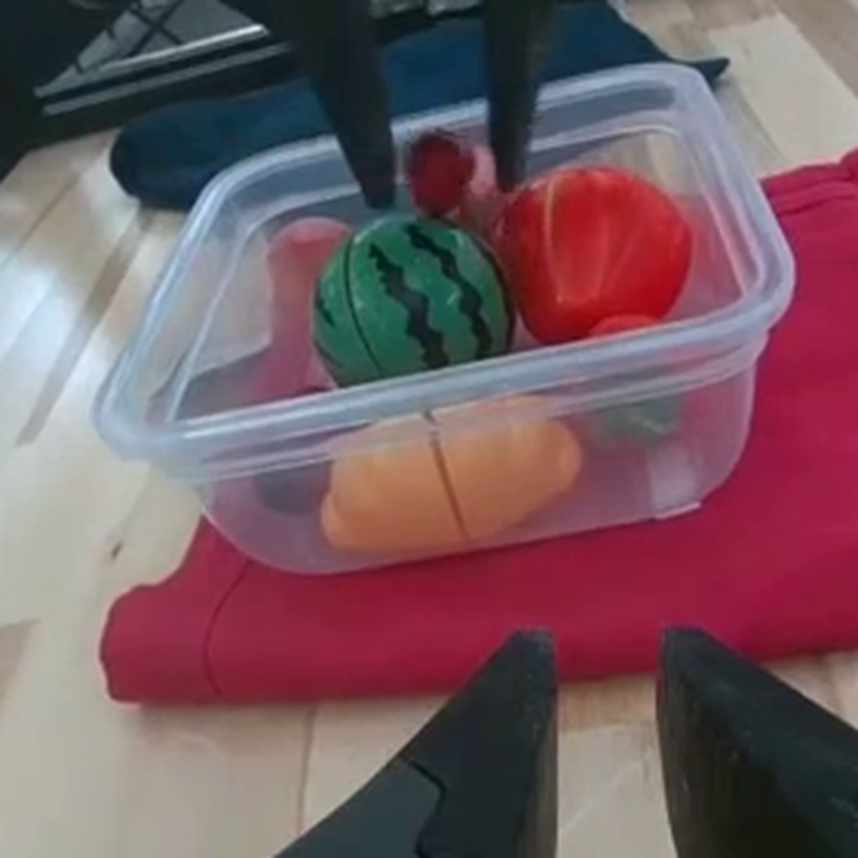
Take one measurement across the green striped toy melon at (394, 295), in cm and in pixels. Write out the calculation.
True size ≈ 5.4 cm
Edges: (318, 311), (498, 275)
Size in the image = √((498 - 318)² + (311 - 275)²) = 184 px
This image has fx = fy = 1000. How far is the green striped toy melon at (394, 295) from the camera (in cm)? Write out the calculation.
Depth = focal length · true size / size in the image = 1000 · 5.4 / 184 = 29.3 cm
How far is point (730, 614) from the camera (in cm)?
22.8
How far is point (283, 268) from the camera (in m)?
0.339
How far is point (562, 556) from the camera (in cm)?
25.8
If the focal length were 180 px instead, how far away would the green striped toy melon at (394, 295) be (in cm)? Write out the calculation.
Depth = focal length · true size / size in the image = 180 · 5.4 / 184 = 5.3 cm
